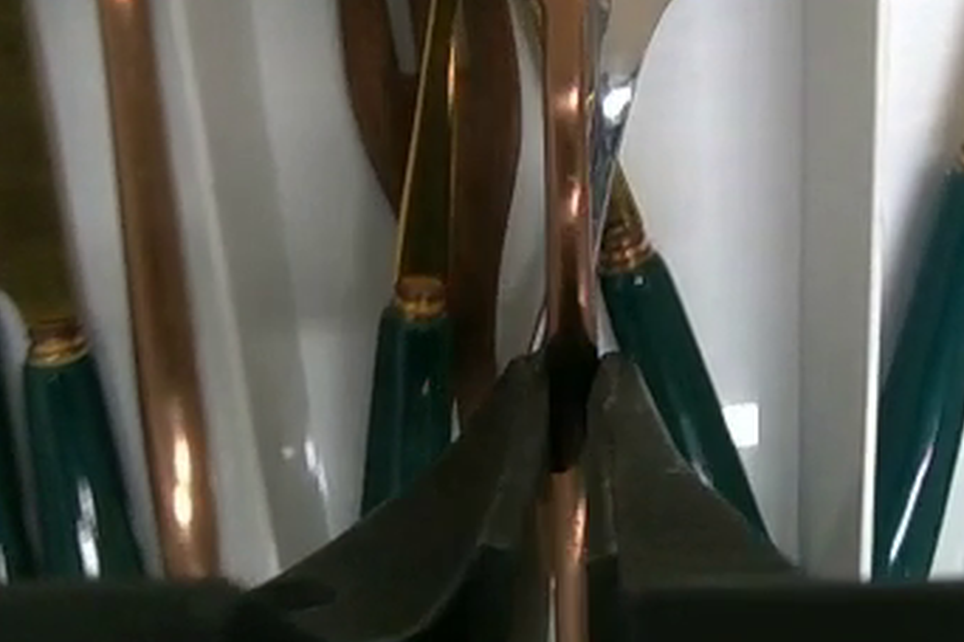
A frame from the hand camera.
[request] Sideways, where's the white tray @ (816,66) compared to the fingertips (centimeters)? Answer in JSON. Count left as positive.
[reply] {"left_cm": -3.4}
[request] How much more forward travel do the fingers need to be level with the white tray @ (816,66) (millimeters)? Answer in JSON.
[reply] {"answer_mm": 40}
